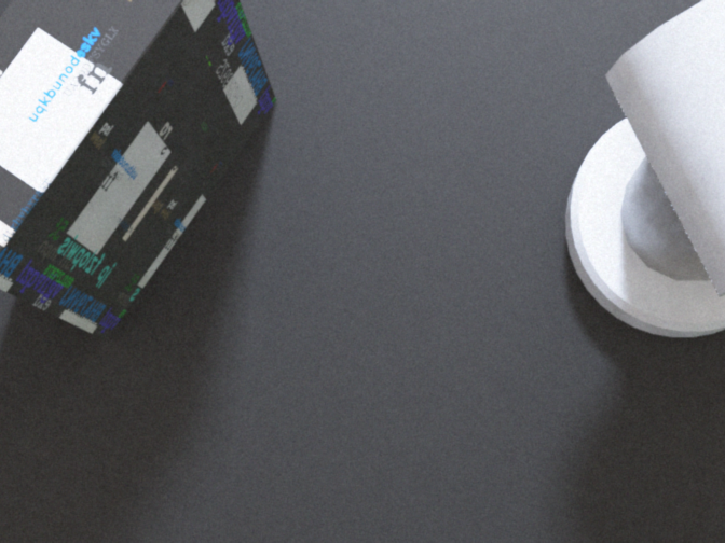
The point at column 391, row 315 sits 75.7 cm from the camera.
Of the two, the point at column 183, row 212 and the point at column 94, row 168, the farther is the point at column 183, row 212.
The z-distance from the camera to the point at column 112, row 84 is 55.5 cm.
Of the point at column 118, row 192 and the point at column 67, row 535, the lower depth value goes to the point at column 118, row 192.
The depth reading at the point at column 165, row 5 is 56.0 cm.
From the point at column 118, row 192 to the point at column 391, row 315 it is 19.3 cm.
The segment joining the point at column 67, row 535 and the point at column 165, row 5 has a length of 32.8 cm.
